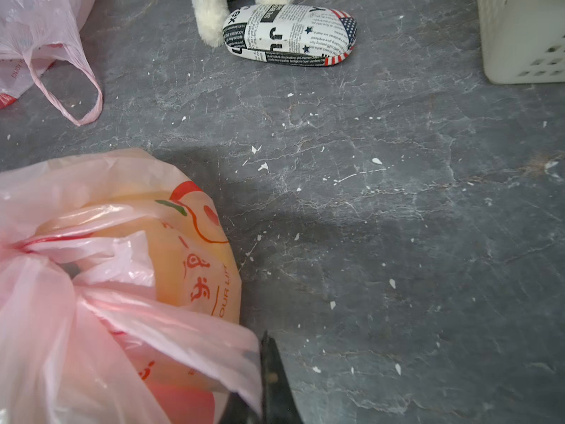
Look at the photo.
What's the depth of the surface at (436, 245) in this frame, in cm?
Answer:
Around 20.0 cm.
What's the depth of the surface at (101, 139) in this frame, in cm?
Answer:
Around 30.9 cm.
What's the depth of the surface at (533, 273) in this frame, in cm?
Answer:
Around 18.5 cm.
